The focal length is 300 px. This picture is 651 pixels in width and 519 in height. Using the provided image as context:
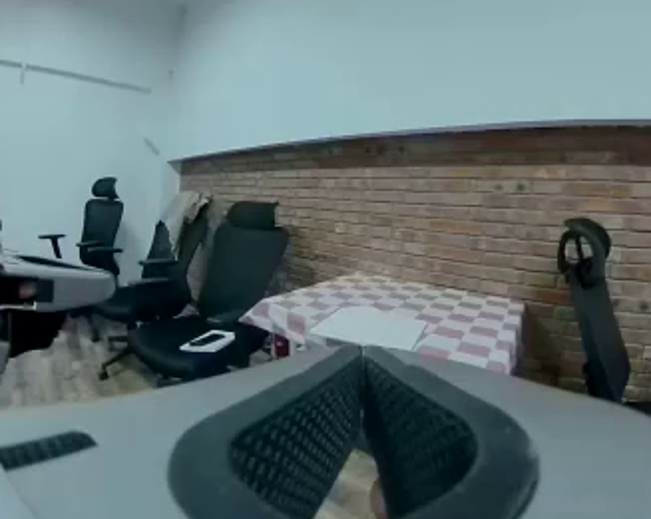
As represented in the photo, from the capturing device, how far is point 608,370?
527mm

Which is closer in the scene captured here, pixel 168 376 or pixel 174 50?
pixel 168 376

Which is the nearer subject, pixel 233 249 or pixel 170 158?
pixel 233 249

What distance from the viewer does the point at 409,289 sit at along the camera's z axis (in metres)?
1.25

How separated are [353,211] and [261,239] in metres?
0.52

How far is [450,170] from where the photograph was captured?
115.9cm

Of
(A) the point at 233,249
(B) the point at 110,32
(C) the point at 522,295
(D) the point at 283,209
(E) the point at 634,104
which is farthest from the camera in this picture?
(B) the point at 110,32

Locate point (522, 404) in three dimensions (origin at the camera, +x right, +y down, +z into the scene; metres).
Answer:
(0.052, 0.042, 0.071)

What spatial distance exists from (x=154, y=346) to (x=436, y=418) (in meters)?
1.50

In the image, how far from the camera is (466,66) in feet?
2.98

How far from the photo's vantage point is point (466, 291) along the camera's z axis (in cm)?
119.8

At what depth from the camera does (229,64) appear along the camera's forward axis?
6.381 feet

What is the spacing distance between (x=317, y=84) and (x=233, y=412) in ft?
5.34

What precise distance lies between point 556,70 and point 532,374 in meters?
1.17

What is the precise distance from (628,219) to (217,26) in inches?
120.35

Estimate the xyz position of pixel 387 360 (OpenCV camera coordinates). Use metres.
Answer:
(0.021, 0.037, 0.106)

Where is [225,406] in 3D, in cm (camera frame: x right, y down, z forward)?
(-2.7, 4.0, 8.0)

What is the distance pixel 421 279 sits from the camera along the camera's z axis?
4.373 ft

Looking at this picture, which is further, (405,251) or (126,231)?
(126,231)

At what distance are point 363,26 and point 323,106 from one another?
1.481ft

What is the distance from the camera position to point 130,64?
2379mm

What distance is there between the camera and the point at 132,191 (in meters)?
2.75

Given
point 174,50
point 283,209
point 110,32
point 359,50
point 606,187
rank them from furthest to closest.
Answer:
point 174,50
point 110,32
point 283,209
point 359,50
point 606,187
